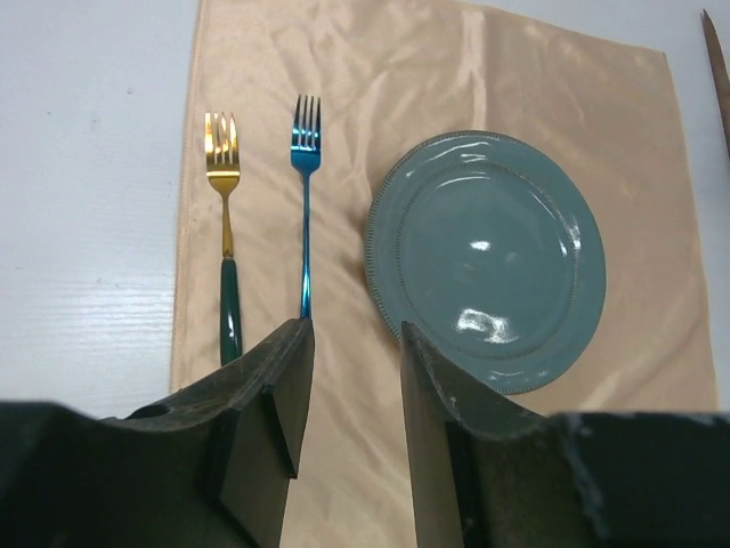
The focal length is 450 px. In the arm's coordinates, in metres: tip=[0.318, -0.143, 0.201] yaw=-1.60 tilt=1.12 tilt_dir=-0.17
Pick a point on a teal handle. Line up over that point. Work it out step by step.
Teal handle: pixel (232, 341)
Where the gripper would land: (295, 351)
Error right in the picture ≈ -0.044 m
Error up in the picture ≈ 0.005 m
Picture right, in the arm's axes = (cos(yaw), sin(yaw)) = (cos(-1.60), sin(-1.60)) = (-0.029, -1.000)
Picture up, in the arm's axes = (-sin(yaw), cos(yaw)) = (1.000, -0.029)
Move = error right * picture right + error up * picture up = -0.044 * (-0.029, -1.000) + 0.005 * (1.000, -0.029) = (0.006, 0.044) m
Target = tip + move = (0.318, -0.143) + (0.006, 0.044) = (0.324, -0.099) m
Length of the move = sqrt(0.006^2 + 0.044^2) = 0.044 m
Lined up already (within 0.02 m)? 0.044 >= 0.02, so no
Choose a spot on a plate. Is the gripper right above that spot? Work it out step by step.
Plate: pixel (485, 248)
Where the gripper would land: (295, 351)
Error right in the picture ≈ 0.154 m
Error up in the picture ≈ 0.088 m
Picture right, in the arm's axes = (cos(yaw), sin(yaw)) = (cos(-1.60), sin(-1.60)) = (-0.029, -1.000)
Picture up, in the arm's axes = (-sin(yaw), cos(yaw)) = (1.000, -0.029)
Move = error right * picture right + error up * picture up = 0.154 * (-0.029, -1.000) + 0.088 * (1.000, -0.029) = (0.084, -0.157) m
Target = tip + move = (0.318, -0.143) + (0.084, -0.157) = (0.402, -0.300) m
Length of the move = sqrt(0.084^2 + (-0.157)^2) = 0.178 m
Lined up (within 0.02 m)? 0.178 >= 0.02, so no
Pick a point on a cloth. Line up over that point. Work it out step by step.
Cloth: pixel (404, 71)
Where the gripper would land: (295, 351)
Error right in the picture ≈ 0.086 m
Error up in the picture ≈ 0.247 m
Picture right, in the arm's axes = (cos(yaw), sin(yaw)) = (cos(-1.60), sin(-1.60)) = (-0.029, -1.000)
Picture up, in the arm's axes = (-sin(yaw), cos(yaw)) = (1.000, -0.029)
Move = error right * picture right + error up * picture up = 0.086 * (-0.029, -1.000) + 0.247 * (1.000, -0.029) = (0.245, -0.093) m
Target = tip + move = (0.318, -0.143) + (0.245, -0.093) = (0.563, -0.236) m
Length of the move = sqrt(0.245^2 + (-0.093)^2) = 0.262 m
Lined up already (within 0.02 m)? 0.262 >= 0.02, so no
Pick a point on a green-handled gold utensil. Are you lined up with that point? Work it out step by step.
Green-handled gold utensil: pixel (221, 139)
Where the gripper would land: (295, 351)
Error right in the picture ≈ -0.063 m
Error up in the picture ≈ 0.155 m
Picture right, in the arm's axes = (cos(yaw), sin(yaw)) = (cos(-1.60), sin(-1.60)) = (-0.029, -1.000)
Picture up, in the arm's axes = (-sin(yaw), cos(yaw)) = (1.000, -0.029)
Move = error right * picture right + error up * picture up = -0.063 * (-0.029, -1.000) + 0.155 * (1.000, -0.029) = (0.157, 0.059) m
Target = tip + move = (0.318, -0.143) + (0.157, 0.059) = (0.475, -0.084) m
Length of the move = sqrt(0.157^2 + 0.059^2) = 0.168 m
Lined up (within 0.02 m)? 0.168 >= 0.02, so no
